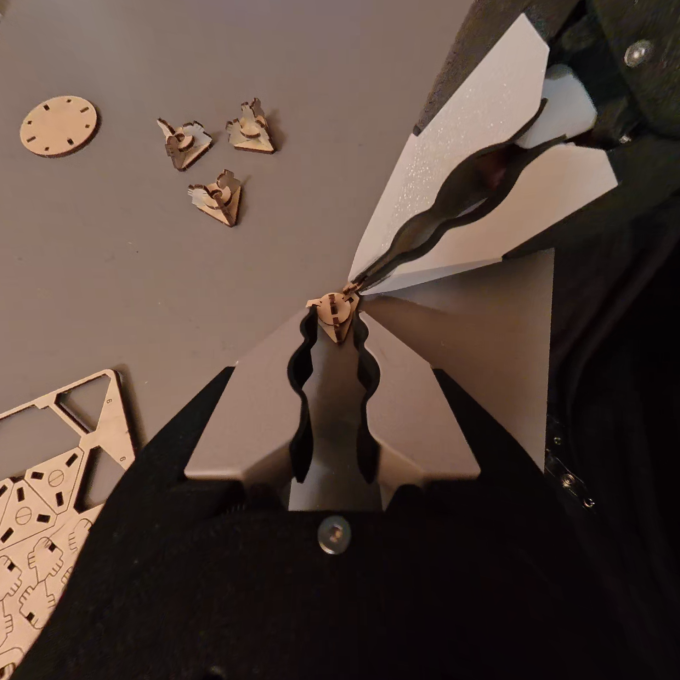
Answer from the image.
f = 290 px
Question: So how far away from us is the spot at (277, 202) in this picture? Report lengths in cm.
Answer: 18.2 centimetres or so.

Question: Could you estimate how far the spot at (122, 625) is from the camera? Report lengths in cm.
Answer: Roughly 4.0 centimetres.

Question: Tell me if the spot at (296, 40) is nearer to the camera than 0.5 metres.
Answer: yes

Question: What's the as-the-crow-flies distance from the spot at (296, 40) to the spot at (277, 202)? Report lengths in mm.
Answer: That's roughly 146 millimetres.

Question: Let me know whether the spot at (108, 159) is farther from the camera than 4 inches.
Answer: yes

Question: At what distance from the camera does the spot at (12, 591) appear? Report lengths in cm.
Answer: The camera is 12.7 centimetres from the spot at (12, 591).

